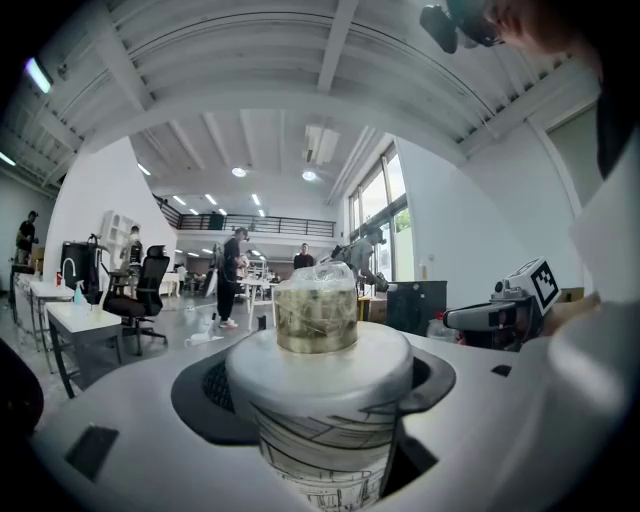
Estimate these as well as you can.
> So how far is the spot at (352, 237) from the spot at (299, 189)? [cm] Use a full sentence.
The actual distance between the spot at (352, 237) and the spot at (299, 189) is close to 357.3 cm.
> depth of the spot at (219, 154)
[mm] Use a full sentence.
The spot at (219, 154) lies at roughly 5289 mm from the camera.
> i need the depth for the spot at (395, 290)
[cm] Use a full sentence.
The estimated depth of the spot at (395, 290) from the camera is 174.8 cm.
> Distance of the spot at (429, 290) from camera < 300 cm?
yep
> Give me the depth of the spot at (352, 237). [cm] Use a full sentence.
The spot at (352, 237) sits 588.5 cm from the camera.
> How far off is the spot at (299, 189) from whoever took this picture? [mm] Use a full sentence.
The spot at (299, 189) has a depth from the camera of 6965 mm.
